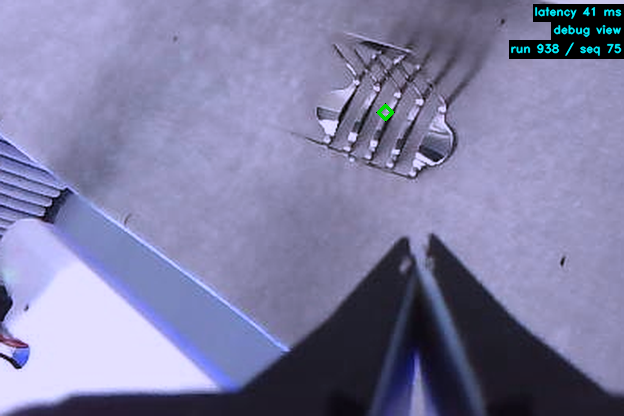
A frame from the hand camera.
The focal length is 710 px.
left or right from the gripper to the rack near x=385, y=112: left
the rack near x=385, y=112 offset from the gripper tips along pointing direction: 35.3 cm
